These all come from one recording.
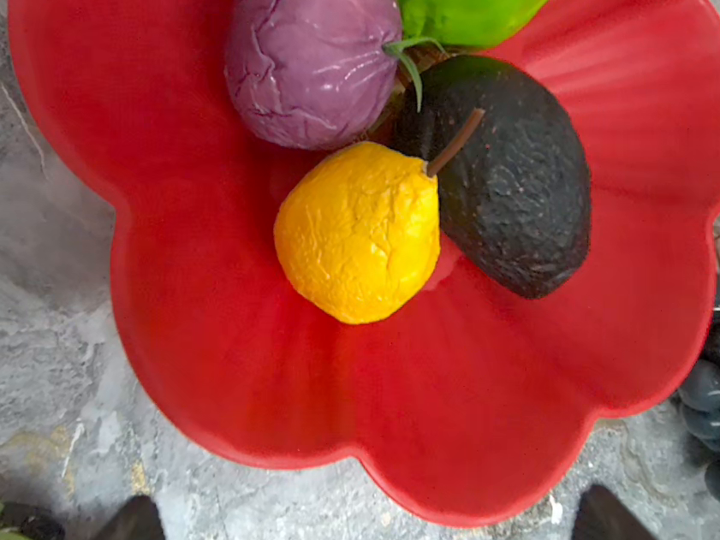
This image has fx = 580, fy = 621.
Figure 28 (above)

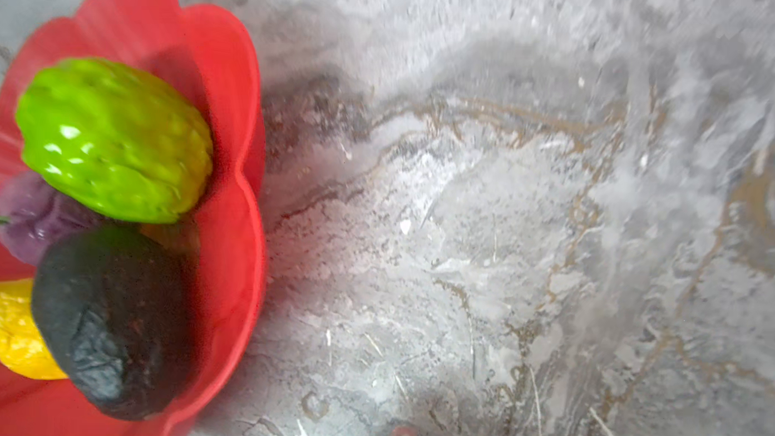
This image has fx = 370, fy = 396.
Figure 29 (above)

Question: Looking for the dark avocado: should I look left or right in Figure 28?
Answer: right

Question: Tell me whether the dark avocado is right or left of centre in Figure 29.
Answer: left

